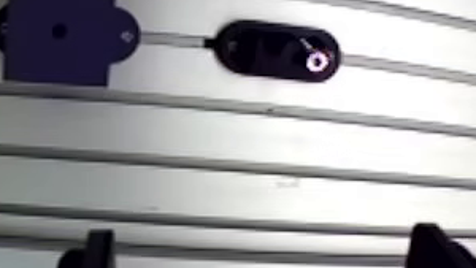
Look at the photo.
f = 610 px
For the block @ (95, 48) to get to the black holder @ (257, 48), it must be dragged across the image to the right.
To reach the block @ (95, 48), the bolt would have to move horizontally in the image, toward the left.
